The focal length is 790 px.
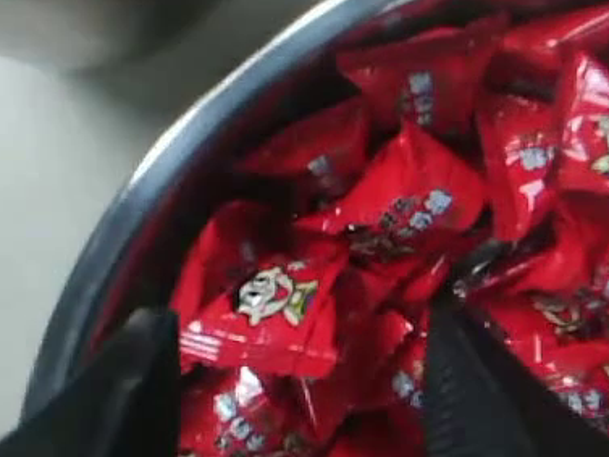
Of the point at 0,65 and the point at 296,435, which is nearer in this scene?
the point at 296,435

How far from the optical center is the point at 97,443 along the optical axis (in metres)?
0.082

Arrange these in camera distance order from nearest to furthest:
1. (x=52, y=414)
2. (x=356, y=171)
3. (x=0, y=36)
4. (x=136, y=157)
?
(x=52, y=414), (x=0, y=36), (x=356, y=171), (x=136, y=157)

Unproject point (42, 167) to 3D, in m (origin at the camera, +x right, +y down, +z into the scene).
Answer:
(-0.063, -0.015, 0.191)

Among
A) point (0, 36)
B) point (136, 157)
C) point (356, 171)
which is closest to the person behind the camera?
point (0, 36)

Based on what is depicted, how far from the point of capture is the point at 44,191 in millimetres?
191

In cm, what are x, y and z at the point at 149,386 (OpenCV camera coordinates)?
(-1.8, 1.8, 9.6)

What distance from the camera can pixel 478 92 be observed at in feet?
0.521

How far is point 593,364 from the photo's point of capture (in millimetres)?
158

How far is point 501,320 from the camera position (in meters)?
0.170

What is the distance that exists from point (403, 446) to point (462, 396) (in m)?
0.078

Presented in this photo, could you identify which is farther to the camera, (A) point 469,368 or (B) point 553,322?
(B) point 553,322

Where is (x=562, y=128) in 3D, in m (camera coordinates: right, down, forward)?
(0.049, -0.019, 0.151)

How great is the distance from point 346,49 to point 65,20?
0.051 meters

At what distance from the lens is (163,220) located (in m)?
0.155

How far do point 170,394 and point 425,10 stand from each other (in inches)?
3.36

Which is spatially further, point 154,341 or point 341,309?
point 341,309

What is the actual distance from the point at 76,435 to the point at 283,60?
0.086 metres

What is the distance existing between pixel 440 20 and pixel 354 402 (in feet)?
0.256

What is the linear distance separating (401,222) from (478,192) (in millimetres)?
16

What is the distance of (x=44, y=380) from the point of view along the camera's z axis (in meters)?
0.152

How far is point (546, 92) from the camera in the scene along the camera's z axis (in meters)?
0.160

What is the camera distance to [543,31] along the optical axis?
15.5 cm
